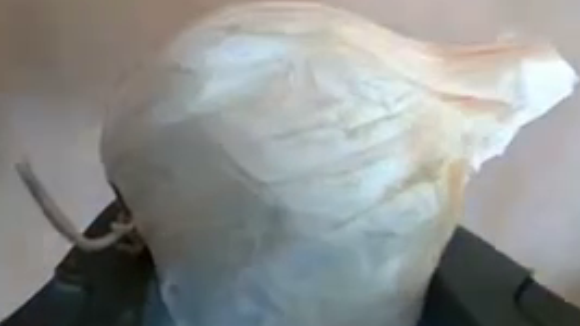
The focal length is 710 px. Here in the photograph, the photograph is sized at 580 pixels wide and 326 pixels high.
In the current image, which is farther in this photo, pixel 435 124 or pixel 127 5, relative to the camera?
pixel 127 5

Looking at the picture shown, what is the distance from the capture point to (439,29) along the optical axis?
0.446 ft

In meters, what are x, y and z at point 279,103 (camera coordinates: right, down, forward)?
(-0.001, -0.006, 0.074)

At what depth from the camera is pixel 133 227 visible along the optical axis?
0.275 ft

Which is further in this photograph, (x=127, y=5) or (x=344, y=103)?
(x=127, y=5)

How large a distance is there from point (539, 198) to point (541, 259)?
0.068 ft

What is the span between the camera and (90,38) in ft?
0.367

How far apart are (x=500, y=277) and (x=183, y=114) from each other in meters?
0.037

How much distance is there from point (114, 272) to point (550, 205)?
0.128 meters

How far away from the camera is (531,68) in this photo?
93 millimetres

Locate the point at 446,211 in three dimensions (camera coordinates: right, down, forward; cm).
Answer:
(1.6, 0.5, 7.9)

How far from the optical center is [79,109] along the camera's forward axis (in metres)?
0.118

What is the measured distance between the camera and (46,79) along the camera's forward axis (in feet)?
0.371

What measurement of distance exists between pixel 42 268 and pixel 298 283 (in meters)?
0.075

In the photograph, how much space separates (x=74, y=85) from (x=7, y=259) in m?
0.038

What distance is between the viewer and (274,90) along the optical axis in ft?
0.244

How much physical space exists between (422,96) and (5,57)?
6.7 cm

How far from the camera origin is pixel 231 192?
2.91 inches

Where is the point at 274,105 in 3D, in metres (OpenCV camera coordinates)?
(-0.002, -0.006, 0.074)

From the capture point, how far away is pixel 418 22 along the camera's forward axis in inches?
5.26
